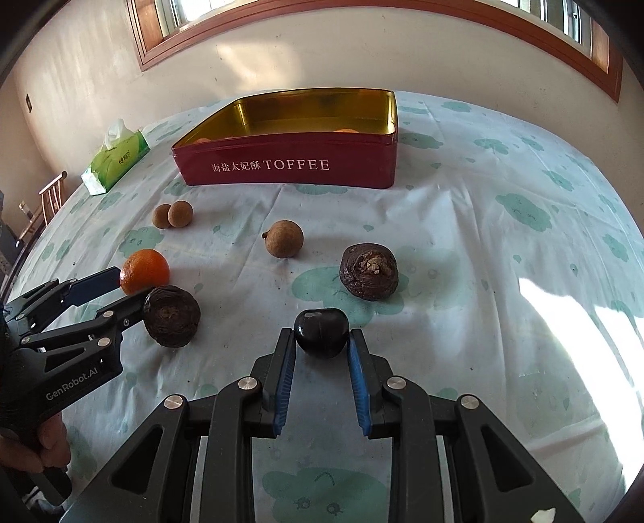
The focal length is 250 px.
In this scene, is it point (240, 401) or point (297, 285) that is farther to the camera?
point (297, 285)

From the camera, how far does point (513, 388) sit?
96 mm

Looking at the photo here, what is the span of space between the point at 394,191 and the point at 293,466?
209 millimetres

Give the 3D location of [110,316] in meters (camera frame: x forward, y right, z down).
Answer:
(0.099, -0.116, 0.024)

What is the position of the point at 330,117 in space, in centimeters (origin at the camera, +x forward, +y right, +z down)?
(31.1, 1.4, -22.8)

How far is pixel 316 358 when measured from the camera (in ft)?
0.393

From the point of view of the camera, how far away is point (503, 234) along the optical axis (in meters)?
0.160

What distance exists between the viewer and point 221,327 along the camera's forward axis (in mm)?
141

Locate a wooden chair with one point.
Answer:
(50, 196)

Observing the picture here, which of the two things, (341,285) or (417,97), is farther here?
(417,97)

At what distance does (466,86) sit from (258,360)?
0.687 m

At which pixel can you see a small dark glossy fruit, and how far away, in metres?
(320,332), 0.112 metres

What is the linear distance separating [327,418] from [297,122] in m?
0.360

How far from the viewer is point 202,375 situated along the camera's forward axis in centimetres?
12.3

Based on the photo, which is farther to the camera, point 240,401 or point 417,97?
point 417,97

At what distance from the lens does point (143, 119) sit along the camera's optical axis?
0.689m

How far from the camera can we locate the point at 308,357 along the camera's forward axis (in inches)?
4.96

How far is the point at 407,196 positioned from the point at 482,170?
0.373 feet

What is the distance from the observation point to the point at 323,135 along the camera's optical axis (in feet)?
0.566
